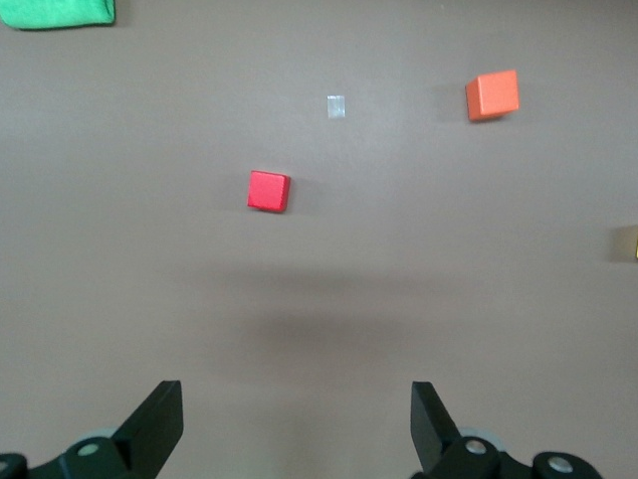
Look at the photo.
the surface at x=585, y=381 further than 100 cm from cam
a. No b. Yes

a

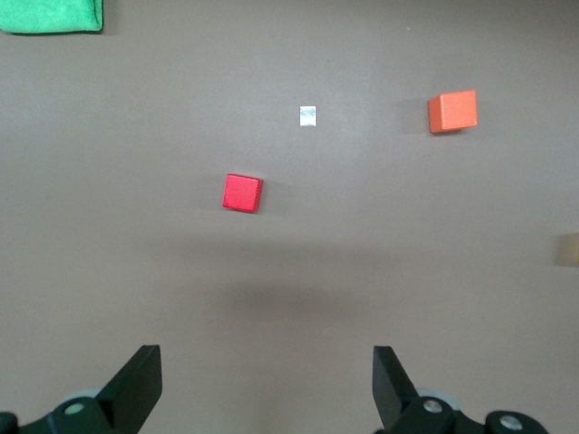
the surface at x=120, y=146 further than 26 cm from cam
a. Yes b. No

a

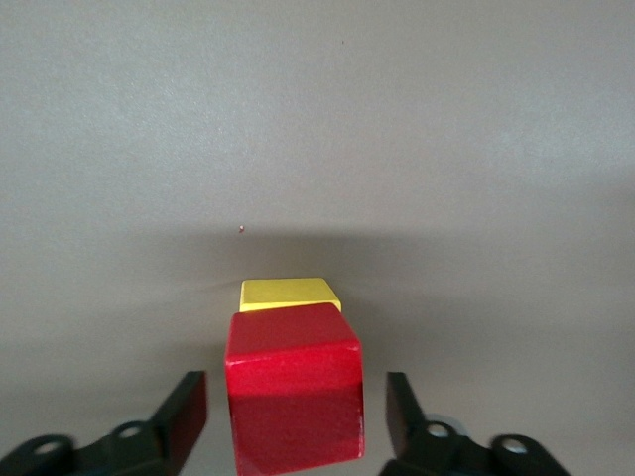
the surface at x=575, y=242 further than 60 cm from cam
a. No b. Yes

a

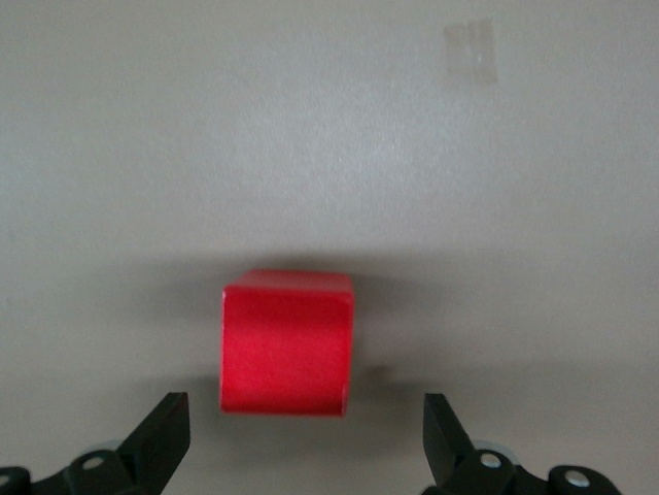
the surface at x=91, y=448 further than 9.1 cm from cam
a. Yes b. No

a

